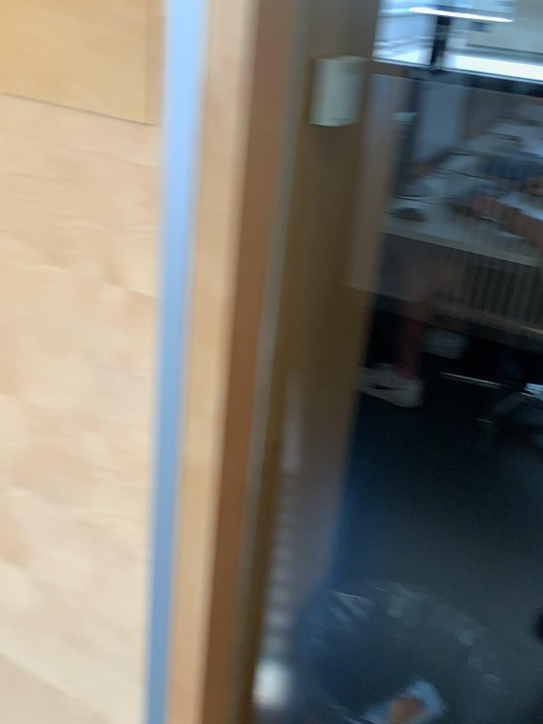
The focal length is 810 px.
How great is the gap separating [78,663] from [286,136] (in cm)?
82

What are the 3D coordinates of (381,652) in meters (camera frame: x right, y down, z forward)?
(0.22, 0.59, 1.68)

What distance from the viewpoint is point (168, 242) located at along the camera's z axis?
84 cm

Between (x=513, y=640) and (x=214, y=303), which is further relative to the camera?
(x=513, y=640)

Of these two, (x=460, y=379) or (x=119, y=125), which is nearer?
(x=119, y=125)

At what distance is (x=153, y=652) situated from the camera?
3.63 feet

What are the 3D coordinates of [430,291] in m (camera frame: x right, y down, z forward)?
(0.57, -0.25, 2.88)

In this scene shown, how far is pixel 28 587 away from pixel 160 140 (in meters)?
0.74

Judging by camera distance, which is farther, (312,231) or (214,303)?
(312,231)

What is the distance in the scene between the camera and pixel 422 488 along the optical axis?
8.64 ft

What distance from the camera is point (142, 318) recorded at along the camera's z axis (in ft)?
2.90

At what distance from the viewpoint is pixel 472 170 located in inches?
126

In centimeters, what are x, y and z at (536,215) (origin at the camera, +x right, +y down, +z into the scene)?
(93, -51, 282)

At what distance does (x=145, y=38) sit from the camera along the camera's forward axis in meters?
0.76

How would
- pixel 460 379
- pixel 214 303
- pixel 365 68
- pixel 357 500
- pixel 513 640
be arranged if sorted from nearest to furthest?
pixel 214 303
pixel 365 68
pixel 513 640
pixel 357 500
pixel 460 379

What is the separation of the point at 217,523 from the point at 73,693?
1.47 feet

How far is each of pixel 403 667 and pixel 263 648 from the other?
291mm

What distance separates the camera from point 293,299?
1269 mm

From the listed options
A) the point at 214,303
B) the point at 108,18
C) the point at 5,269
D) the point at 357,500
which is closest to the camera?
the point at 108,18

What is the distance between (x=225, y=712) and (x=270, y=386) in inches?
18.8

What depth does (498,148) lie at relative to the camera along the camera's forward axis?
10.9ft

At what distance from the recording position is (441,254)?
2740 mm

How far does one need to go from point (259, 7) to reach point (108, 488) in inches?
23.8
